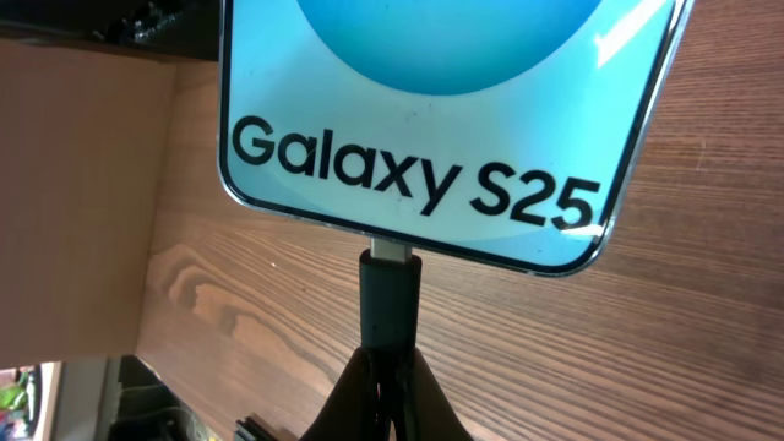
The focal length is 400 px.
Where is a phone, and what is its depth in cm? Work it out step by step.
Pixel: (434, 120)
Edges: (219, 137), (642, 137)
Size in pixels = 642 − 219 = 423 px
Physical size ≈ 6.8 cm
Depth = focal length × physical size ÷ size in pixels = 400 × 6.8 ÷ 423 = 6.4 cm
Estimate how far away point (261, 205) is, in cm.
7.3
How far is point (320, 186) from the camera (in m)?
0.069
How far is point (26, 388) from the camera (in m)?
1.978
